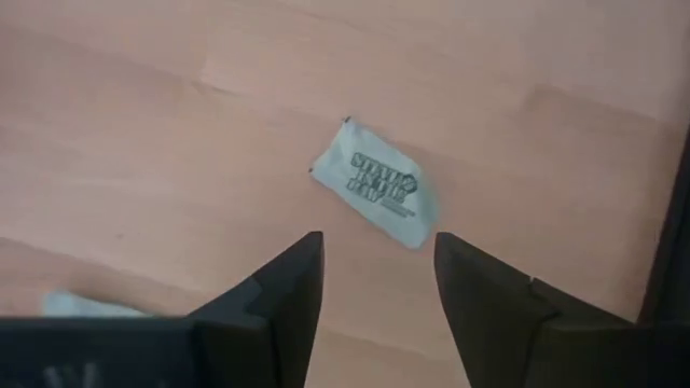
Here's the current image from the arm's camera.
[request] Planning a pinch grasp on the sachet: how wide is it?
1) 34 mm
2) 22 mm
[reply] 1)
[request] Quick question, how long is the sachet?
1) 240 mm
2) 60 mm
3) 120 mm
[reply] 2)
[request] Say the depth of the sachet.
1) 76 mm
2) 162 mm
3) 347 mm
[reply] 2)
